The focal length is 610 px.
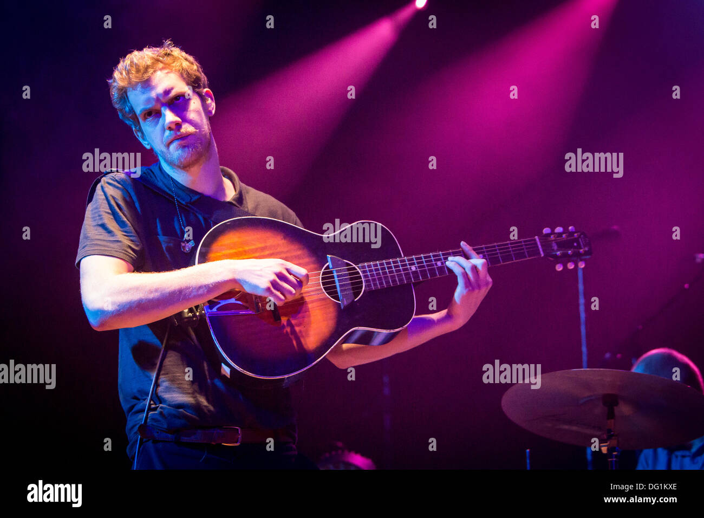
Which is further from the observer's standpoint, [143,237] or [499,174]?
[499,174]

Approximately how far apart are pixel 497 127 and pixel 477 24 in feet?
2.18

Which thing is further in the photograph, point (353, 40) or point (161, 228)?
point (353, 40)

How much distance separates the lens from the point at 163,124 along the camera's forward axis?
2.53 m

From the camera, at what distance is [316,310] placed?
98.9 inches

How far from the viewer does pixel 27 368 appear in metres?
3.18

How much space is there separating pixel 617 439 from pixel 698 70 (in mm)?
2509

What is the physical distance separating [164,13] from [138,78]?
3.72 feet

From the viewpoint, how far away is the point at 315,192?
364cm

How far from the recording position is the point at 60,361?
3.24 meters

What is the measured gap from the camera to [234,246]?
2.43 m

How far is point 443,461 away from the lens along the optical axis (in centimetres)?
357

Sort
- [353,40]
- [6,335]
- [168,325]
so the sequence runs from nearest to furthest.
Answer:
[168,325], [6,335], [353,40]

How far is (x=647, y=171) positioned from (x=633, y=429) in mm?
1784

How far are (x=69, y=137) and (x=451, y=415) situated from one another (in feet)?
8.82

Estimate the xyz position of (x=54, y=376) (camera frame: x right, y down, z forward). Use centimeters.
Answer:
(-156, 62, 321)

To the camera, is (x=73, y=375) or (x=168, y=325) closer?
(x=168, y=325)

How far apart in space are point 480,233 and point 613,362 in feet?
3.79

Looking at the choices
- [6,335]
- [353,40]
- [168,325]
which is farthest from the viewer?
[353,40]

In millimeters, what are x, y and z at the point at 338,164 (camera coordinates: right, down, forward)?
(-80, -567, 3668)

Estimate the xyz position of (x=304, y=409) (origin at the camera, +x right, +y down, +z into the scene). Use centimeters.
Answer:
(-28, 88, 360)

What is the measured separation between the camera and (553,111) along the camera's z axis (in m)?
3.84

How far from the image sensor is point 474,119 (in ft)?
12.5
